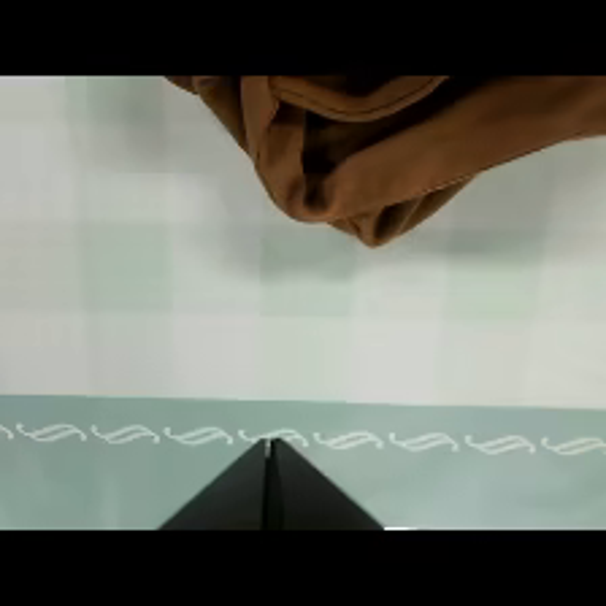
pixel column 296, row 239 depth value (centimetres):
27.0
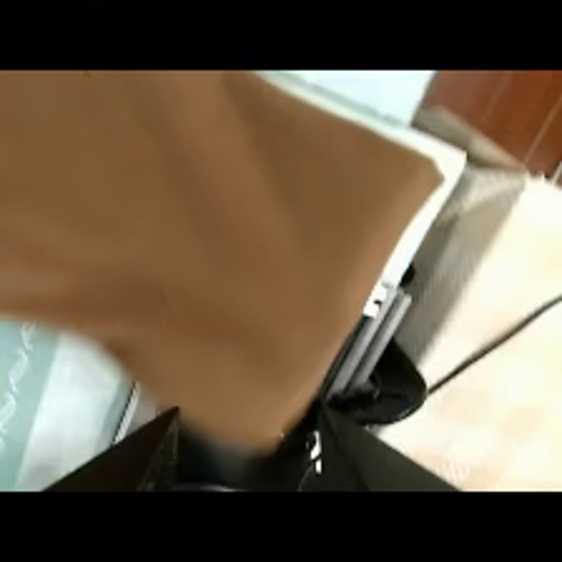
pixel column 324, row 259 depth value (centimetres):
35.4
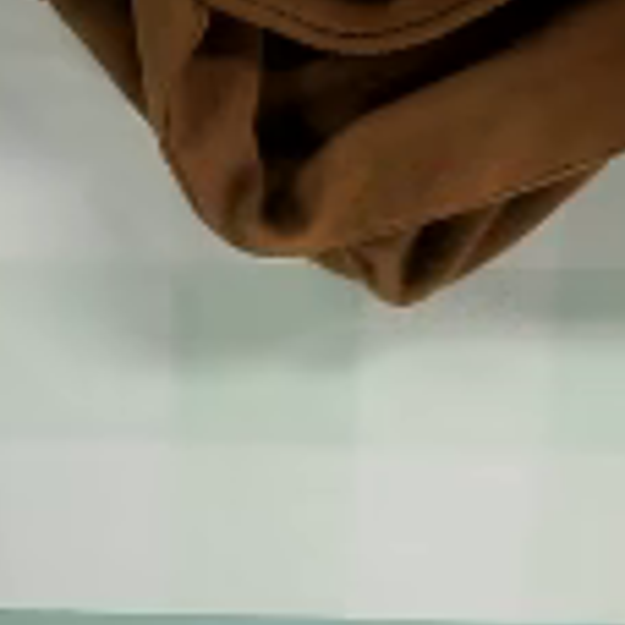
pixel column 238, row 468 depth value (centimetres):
28.1
